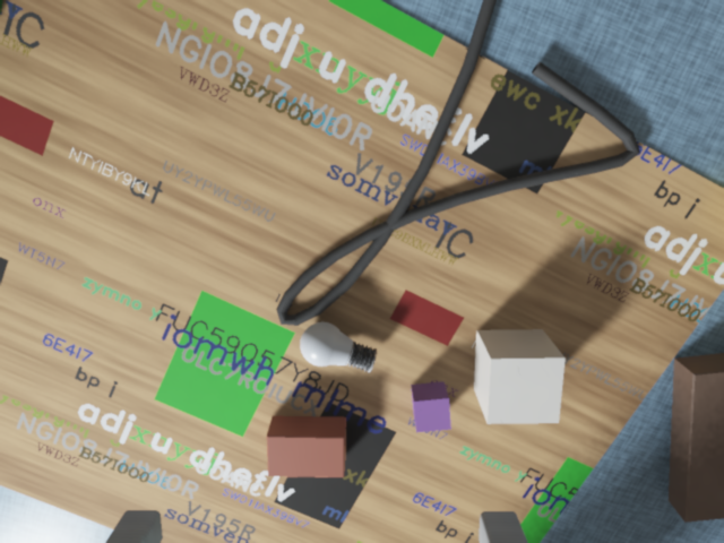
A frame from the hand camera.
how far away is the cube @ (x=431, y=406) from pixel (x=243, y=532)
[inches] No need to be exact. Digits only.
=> 6
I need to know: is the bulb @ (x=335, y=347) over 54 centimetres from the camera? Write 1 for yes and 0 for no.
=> 0
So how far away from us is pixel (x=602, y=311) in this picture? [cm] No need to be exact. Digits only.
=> 30
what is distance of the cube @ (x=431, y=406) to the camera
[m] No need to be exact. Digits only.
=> 0.30
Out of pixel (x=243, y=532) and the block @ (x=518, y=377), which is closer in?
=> block @ (x=518, y=377)
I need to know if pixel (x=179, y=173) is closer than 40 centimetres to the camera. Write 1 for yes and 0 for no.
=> 1
